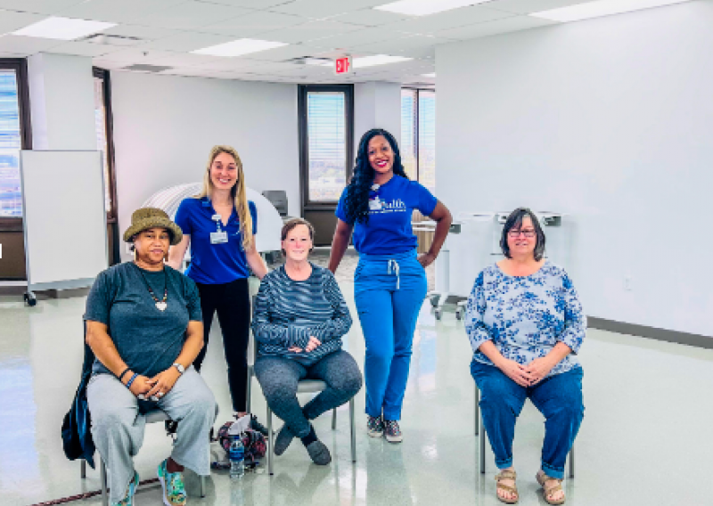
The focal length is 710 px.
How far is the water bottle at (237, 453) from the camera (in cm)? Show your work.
Opposite edges: (236, 434), (237, 477)
Actual size ~ 18.5 cm
Size in the image = sqrt((237 - 236)**2 + (477 - 434)**2) = 43 px
Depth = focal length * actual size / size in the image = 710 * 18.5 / 43 = 305.5 cm
